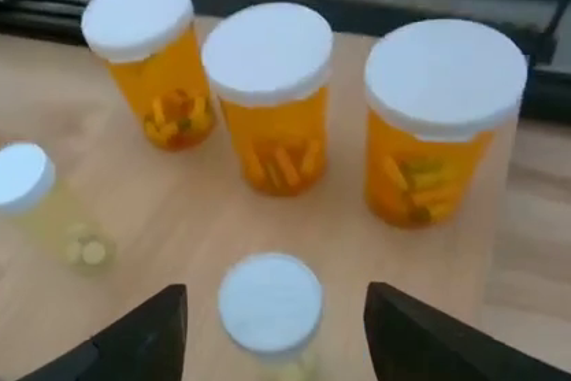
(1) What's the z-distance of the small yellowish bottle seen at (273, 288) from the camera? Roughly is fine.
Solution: 11 centimetres
